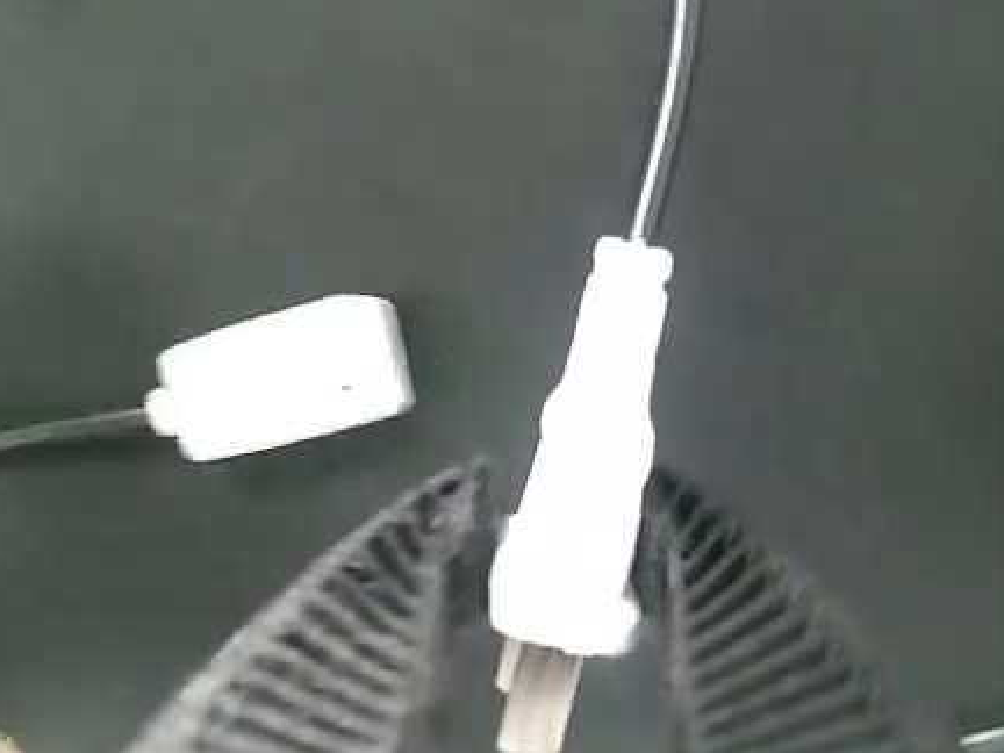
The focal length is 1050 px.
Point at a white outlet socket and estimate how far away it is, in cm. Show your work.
Pixel: (282, 377)
Edges: (147, 414), (403, 346)
Apparent size = sqrt((403 - 147)^2 + (414 - 346)^2) = 265 px
Real size ≈ 6.1 cm
Distance = focal length * real size / apparent size = 1050 * 6.1 / 265 = 24.2 cm
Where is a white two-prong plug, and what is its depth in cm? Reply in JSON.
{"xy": [572, 470], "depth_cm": 11.7}
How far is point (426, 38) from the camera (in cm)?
25.7
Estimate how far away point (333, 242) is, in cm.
25.8
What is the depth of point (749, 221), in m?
0.25
